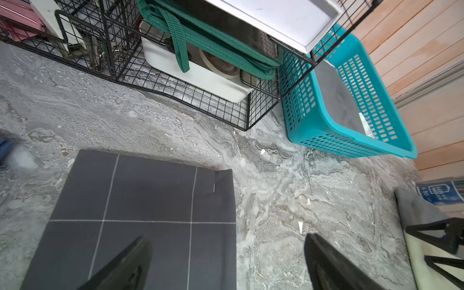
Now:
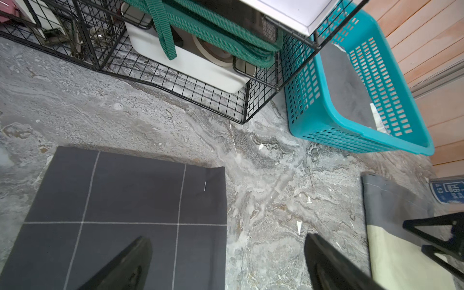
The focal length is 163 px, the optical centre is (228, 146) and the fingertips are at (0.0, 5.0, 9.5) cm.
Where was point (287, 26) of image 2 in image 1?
[289, 46]
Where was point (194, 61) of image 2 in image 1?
[203, 73]
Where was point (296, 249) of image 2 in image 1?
[299, 247]
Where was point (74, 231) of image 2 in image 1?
[95, 229]
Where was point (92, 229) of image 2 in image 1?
[112, 227]
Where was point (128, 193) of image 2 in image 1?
[144, 194]
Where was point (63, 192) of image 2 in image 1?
[85, 192]
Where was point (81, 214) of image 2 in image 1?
[102, 213]
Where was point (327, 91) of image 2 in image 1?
[322, 100]
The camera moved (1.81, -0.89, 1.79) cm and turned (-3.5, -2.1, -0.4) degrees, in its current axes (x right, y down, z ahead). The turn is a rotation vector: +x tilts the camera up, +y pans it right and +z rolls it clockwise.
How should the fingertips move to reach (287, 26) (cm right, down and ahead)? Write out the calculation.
Same point in image 1: (289, 46)
Lens distortion: small
Without the rotation = (289, 46) rotated by (3.5, 2.1, 0.4) degrees = (299, 31)
Disparity in x = 299 − 287 = 12 px
Pixels from centre = 299 − 228 = 71 px
Depth = (focal length × move right − pixels from centre × move ahead) ÷ disparity = (163 × 1.81 − 71 × 1.79) ÷ 12 = (295.03 − 127.09) ÷ 12 = 167.94 ÷ 12 = 14.0 cm
Right of the camera ≈ 5.1 cm
Down from the camera ≈ -9.7 cm
From the fingertips = (right, down, depth) − fingertips = (5.1, -9.7, 14.0) − (0.0, 5.0, 9.5) = (5.1, -14.7, 4.5) cm
Between the fingers? no
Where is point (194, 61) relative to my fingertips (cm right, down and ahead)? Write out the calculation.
Same point in image 1: (203, 73)
Lens distortion: small
Without the rotation = (203, 73) rotated by (3.5, 2.1, 0.4) degrees = (209, 61)
Disparity in x = 209 − 194 = 15 px
Pixels from centre = 209 − 228 = -19 px
Depth = (focal length × move right − pixels from centre × move ahead) ÷ disparity = (163 × 1.81 − (-19) × 1.79) ÷ 15 = (295.03 − (-34.01)) ÷ 15 = 329.04 ÷ 15 = 21.9 cm
Right of the camera ≈ -4.7 cm
Down from the camera ≈ -10.8 cm
From the fingertips = (right, down, depth) − fingertips = (-4.7, -10.8, 21.9) − (0.0, 5.0, 9.5) = (-4.7, -15.8, 12.4) cm
Between the fingers? no
